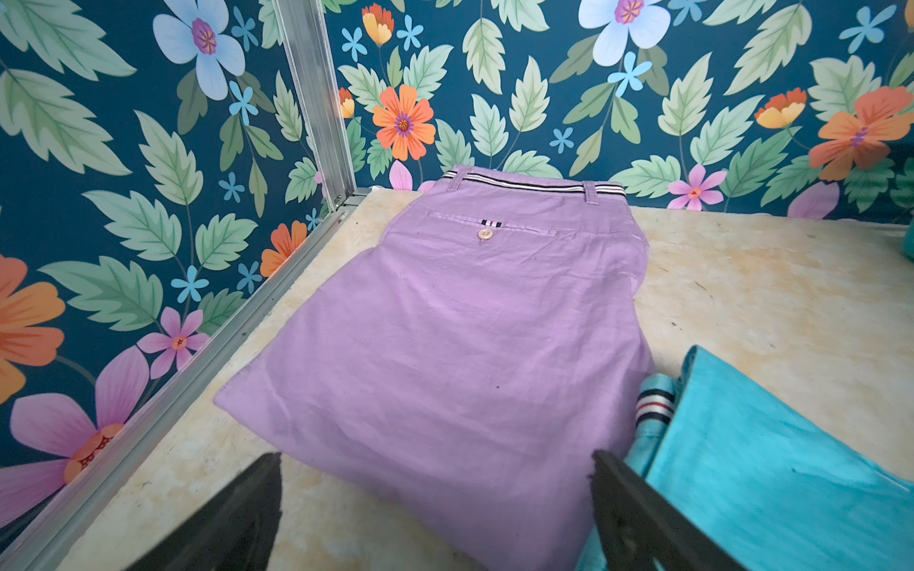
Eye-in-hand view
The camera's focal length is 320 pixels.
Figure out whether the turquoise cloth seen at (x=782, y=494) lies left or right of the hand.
right

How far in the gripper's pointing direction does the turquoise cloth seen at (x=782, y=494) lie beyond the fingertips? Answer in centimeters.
2.5

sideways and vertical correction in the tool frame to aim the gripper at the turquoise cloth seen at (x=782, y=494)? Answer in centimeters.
right by 15.0; down by 5.5

